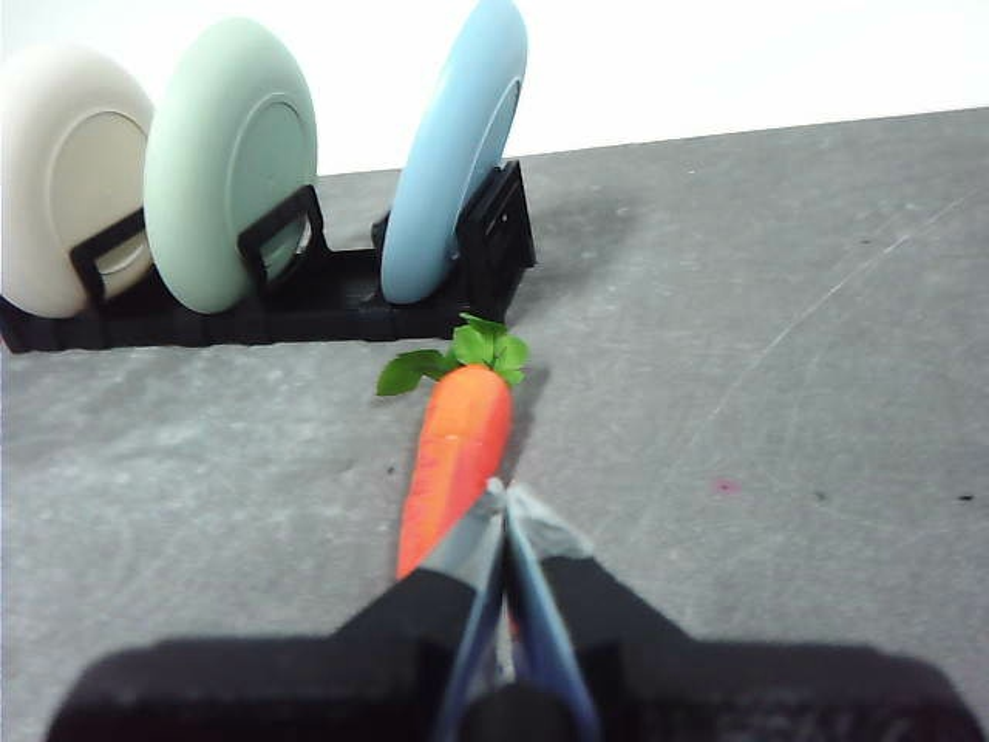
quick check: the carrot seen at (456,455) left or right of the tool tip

Left

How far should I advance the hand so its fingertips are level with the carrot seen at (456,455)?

Approximately 15.4 centimetres

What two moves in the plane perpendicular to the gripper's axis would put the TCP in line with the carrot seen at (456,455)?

Left: 2.1 centimetres / down: 7.2 centimetres

